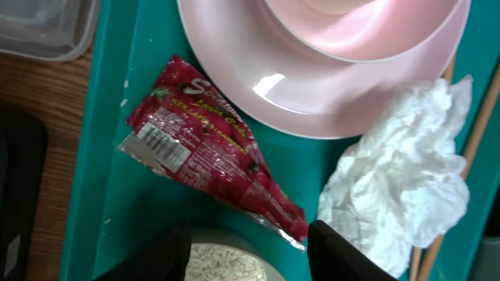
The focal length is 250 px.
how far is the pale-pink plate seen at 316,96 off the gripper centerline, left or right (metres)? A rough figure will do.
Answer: I'd say 0.05 m to the right.
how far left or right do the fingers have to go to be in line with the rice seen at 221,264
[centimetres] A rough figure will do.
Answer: 2 cm to the left or so.
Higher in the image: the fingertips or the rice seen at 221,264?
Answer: In the image, the fingertips appear higher than the rice seen at 221,264.
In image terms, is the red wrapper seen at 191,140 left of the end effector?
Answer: Yes.
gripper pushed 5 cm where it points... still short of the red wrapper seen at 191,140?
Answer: Yes.
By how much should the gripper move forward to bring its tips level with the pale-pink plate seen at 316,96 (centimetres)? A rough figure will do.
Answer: About 10 cm.
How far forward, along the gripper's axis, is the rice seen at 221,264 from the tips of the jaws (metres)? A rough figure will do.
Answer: 0.05 m along the approach axis.
